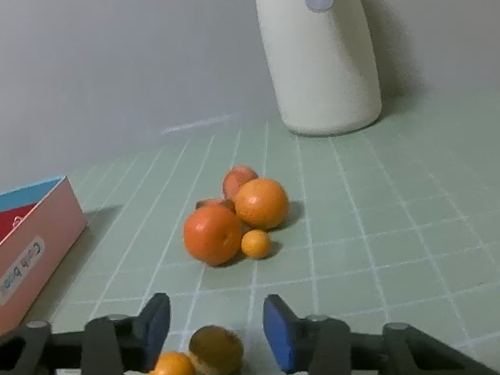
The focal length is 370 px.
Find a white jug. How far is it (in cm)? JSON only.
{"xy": [315, 40], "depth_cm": 34.4}
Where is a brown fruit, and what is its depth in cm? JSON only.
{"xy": [217, 350], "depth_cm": 15.8}
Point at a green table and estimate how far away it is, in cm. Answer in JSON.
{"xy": [450, 225], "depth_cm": 21.2}
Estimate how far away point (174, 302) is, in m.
0.230
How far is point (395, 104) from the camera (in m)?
0.440
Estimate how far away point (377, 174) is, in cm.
29.8
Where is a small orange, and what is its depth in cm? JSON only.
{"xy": [172, 373], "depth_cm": 15.9}
